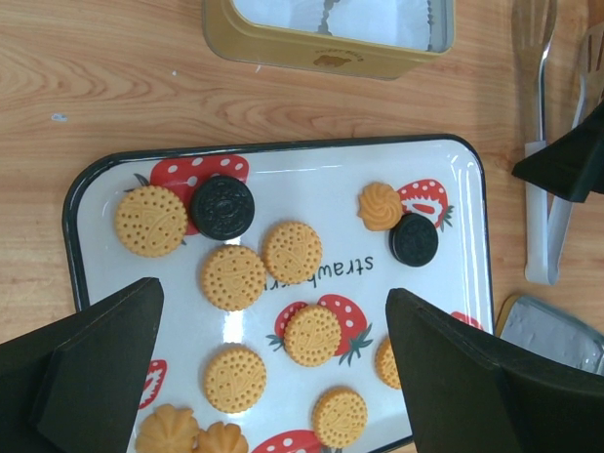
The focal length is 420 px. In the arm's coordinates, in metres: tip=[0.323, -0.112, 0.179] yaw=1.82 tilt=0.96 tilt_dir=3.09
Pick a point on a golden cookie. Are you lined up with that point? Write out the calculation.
Golden cookie: at (149, 220)
Where the gripper would land, going straight down: (186, 268)
Error right in the picture ~ -0.027 m
Error up in the picture ~ 0.033 m
Picture right, in the arm's axes = (cos(yaw), sin(yaw)) = (cos(1.82), sin(1.82)) = (-0.247, 0.969)
Picture up, in the arm's axes = (-sin(yaw), cos(yaw)) = (-0.969, -0.247)
Move = error right * picture right + error up * picture up = -0.027 * (-0.247, 0.969) + 0.033 * (-0.969, -0.247) = (-0.025, -0.034) m
Goal = tip + move = (0.323, -0.112) + (-0.025, -0.034) = (0.298, -0.146) m
Distance to move = sqrt((-0.025)**2 + (-0.034)**2) = 0.042 m
Lined up (within 0.02 m)? 0.042 >= 0.02, so no
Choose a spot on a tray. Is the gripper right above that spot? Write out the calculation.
Tray: at (307, 178)
Where the gripper would land, going straight down: (186, 268)
Error right in the picture ~ 0.093 m
Error up in the picture ~ 0.071 m
Picture right, in the arm's axes = (cos(yaw), sin(yaw)) = (cos(1.82), sin(1.82)) = (-0.247, 0.969)
Picture up, in the arm's axes = (-sin(yaw), cos(yaw)) = (-0.969, -0.247)
Move = error right * picture right + error up * picture up = 0.093 * (-0.247, 0.969) + 0.071 * (-0.969, -0.247) = (-0.092, 0.073) m
Goal = tip + move = (0.323, -0.112) + (-0.092, 0.073) = (0.231, -0.039) m
Distance to move = sqrt((-0.092)**2 + 0.073**2) = 0.117 m
Lined up (within 0.02 m)? 0.117 >= 0.02, so no
